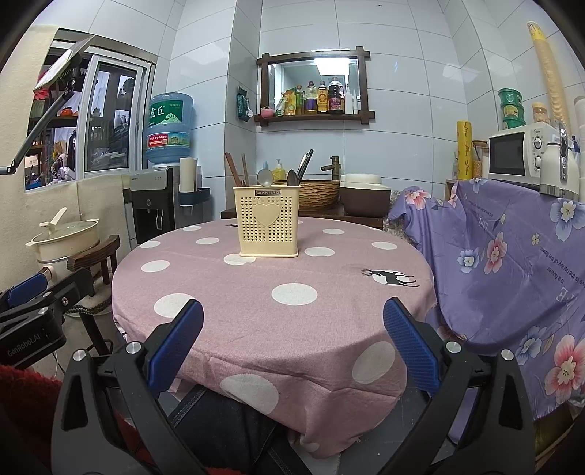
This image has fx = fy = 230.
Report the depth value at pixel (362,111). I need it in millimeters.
1170 millimetres
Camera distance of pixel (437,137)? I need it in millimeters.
1127 millimetres
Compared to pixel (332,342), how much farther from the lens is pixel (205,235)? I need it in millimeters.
438 millimetres
